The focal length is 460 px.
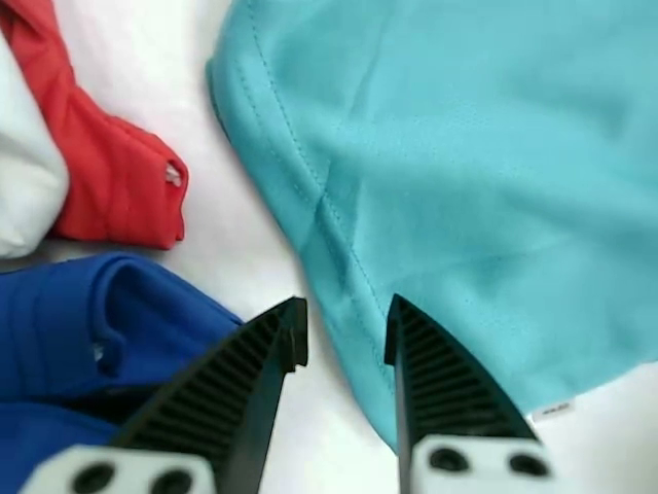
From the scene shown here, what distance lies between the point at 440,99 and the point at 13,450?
0.150 m

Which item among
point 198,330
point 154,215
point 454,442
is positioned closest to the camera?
point 454,442

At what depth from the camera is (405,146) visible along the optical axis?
13.8 cm

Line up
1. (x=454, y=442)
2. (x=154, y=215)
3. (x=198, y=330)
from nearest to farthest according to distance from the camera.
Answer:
1. (x=454, y=442)
2. (x=154, y=215)
3. (x=198, y=330)

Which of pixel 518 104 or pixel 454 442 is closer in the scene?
pixel 454 442

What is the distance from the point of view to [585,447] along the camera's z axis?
0.170m

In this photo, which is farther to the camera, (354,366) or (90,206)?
(354,366)

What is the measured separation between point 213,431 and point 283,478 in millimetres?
110

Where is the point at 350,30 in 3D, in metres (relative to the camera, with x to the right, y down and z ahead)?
(0.006, -0.061, 0.131)

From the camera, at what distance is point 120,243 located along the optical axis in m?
0.134

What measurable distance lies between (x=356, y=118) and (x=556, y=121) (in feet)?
0.197

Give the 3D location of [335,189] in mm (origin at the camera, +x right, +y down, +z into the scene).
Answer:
(2, -17, 139)

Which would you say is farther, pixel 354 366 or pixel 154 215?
pixel 354 366

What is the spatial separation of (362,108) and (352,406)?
0.103 metres

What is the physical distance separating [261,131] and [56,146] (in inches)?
2.04

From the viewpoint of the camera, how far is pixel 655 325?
14.8cm

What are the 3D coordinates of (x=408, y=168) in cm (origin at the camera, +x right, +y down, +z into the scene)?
(2.4, -2.3, 13.9)

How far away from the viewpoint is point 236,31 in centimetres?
12.8

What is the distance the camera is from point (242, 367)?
101 millimetres

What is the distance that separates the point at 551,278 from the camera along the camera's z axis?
14.9cm

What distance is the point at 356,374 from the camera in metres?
0.155

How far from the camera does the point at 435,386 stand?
0.311 feet

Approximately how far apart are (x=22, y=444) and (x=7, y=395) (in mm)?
13
